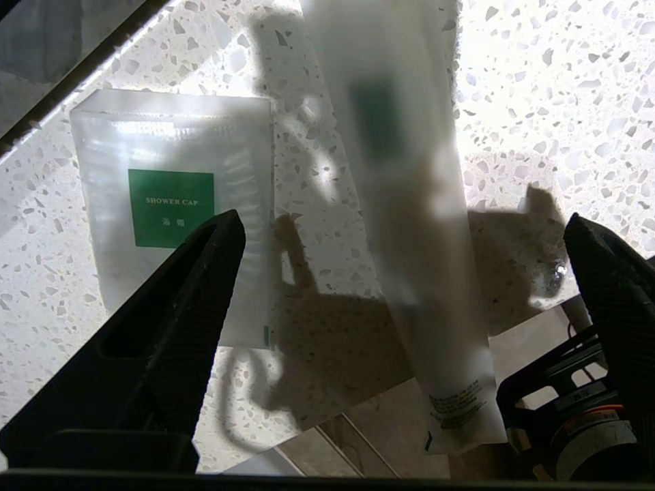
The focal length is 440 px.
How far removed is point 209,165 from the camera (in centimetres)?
15.9

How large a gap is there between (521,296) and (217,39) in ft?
0.468

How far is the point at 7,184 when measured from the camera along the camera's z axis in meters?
0.180

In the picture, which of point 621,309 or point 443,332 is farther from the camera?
point 443,332

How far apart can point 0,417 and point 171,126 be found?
178 mm

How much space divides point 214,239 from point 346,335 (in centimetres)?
8.7

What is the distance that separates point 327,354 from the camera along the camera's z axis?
19.2 centimetres

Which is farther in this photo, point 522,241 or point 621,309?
point 522,241

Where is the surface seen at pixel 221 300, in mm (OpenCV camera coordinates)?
(-27, 15, 120)

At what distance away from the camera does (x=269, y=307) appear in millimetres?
183

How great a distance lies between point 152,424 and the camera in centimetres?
8.4

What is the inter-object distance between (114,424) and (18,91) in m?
0.123

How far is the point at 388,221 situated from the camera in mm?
158

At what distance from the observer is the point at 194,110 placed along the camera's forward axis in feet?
0.513

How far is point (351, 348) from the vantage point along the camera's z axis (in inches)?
7.44

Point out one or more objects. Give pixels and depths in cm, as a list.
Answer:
- flat shower cap packet (172, 204): 16.4 cm
- long thin frosted packet (411, 226): 15.6 cm

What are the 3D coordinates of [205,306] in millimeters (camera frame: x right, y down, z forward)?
(-29, 15, 110)

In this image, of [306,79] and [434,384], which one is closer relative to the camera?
[306,79]
